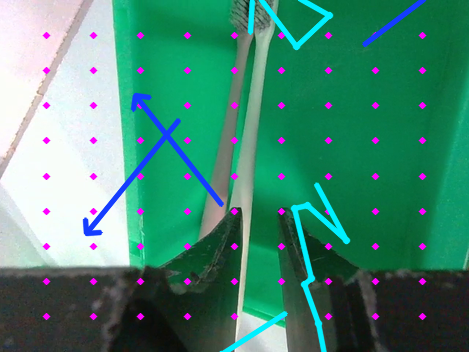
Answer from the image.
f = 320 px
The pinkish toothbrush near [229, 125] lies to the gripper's left.
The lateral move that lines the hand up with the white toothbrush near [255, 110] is 0.2 centimetres to the left.
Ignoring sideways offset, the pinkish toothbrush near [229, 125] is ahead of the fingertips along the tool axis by 4.0 centimetres.
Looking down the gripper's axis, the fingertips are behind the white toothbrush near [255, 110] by 5.0 centimetres.
